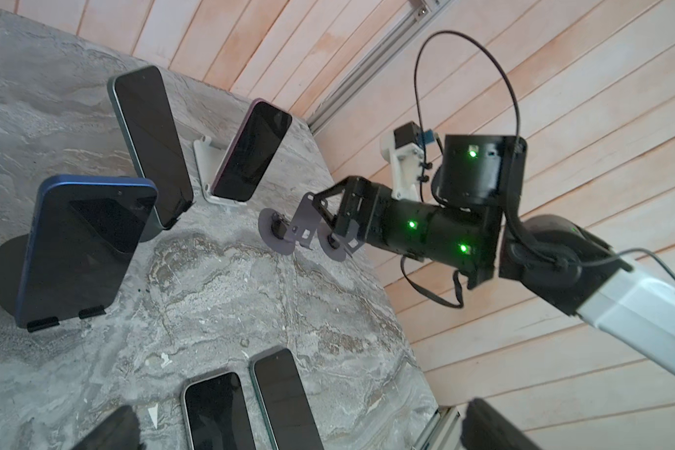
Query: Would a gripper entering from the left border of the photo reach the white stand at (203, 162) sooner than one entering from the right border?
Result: yes
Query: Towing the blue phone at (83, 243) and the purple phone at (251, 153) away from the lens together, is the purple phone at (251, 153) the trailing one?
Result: no
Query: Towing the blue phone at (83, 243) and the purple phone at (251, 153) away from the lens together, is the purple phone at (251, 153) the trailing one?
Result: no
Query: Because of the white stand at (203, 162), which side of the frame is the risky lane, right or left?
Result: left
